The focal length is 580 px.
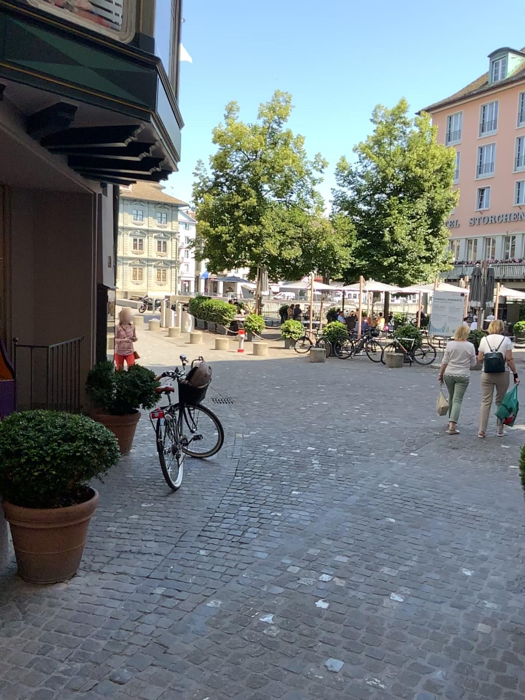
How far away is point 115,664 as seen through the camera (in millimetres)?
2711

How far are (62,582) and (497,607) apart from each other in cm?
256

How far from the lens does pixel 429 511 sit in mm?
4977

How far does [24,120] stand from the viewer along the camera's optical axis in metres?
4.24

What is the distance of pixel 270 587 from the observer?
3.53m

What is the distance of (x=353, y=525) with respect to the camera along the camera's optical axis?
461 centimetres

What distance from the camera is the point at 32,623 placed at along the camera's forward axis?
3.05m

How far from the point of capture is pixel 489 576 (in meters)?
3.77

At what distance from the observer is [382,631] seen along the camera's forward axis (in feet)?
10.1

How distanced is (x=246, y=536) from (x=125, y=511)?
1.08 meters

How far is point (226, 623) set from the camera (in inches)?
122

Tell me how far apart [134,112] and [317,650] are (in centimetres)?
375

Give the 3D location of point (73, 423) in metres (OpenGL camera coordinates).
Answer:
(-1.17, -0.47, -3.59)

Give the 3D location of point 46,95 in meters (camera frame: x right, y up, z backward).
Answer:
(-1.44, 1.68, -3.88)

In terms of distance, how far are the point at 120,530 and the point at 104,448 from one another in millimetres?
1048

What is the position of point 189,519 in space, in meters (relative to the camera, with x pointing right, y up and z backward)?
(-0.60, -1.37, -4.64)
